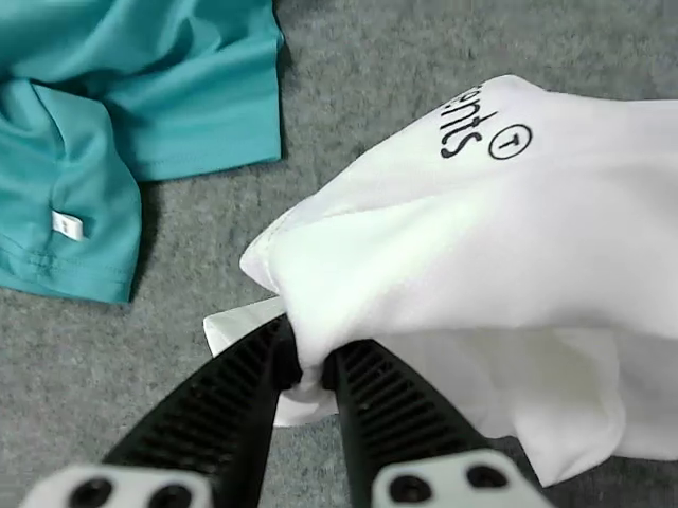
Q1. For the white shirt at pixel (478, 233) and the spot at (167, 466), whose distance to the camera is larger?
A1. Probably the white shirt at pixel (478, 233).

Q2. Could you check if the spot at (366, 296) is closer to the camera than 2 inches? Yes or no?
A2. No.

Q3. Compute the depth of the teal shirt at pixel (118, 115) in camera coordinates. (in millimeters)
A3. The depth is 297 millimeters.

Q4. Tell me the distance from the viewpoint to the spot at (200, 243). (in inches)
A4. Somewhere near 11.2 inches.

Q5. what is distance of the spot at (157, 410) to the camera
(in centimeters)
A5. 9.1 centimeters from the camera.

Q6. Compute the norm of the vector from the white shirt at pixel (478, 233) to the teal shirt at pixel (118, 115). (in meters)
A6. Looks like 0.252 meters.

